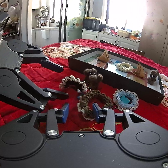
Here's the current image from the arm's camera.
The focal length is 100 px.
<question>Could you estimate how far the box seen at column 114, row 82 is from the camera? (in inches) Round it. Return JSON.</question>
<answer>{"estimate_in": 10}</answer>
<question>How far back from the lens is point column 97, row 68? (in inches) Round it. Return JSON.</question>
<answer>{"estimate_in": 11}</answer>
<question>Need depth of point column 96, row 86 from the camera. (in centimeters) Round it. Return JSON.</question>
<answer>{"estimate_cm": 24}</answer>
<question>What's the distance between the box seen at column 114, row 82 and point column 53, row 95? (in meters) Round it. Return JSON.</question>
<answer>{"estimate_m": 0.17}</answer>
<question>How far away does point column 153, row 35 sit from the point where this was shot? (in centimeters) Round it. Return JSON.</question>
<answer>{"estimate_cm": 100}</answer>
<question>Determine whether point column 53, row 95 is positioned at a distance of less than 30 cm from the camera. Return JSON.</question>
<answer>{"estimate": true}</answer>
